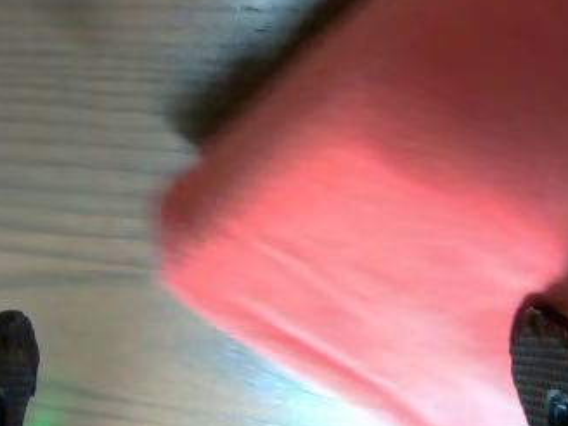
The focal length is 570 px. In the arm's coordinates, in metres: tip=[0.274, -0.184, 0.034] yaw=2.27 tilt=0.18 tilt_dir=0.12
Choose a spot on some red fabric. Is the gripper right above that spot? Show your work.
Red fabric: at (542, 130)
Spot straight below the gripper: (291, 171)
Error right in the image ≈ 0.049 m
Error up in the image ≈ 0.021 m
Image right, in the arm's axes = (cos(yaw), sin(yaw)) = (cos(2.27), sin(2.27)) = (-0.644, 0.765)
Image up, in the arm's axes = (-sin(yaw), cos(yaw)) = (-0.765, -0.644)
Move = error right × image right + error up × image up = 0.049 × (-0.644, 0.765) + 0.021 × (-0.765, -0.644) = (-0.048, 0.024) m
Target = tip + move = (0.274, -0.184) + (-0.048, 0.024) = (0.226, -0.160) m
Distance to move = √((-0.048)² + 0.024²) = 0.054 m
Lined up (within 0.02 m)? 0.054 ≥ 0.02, so no
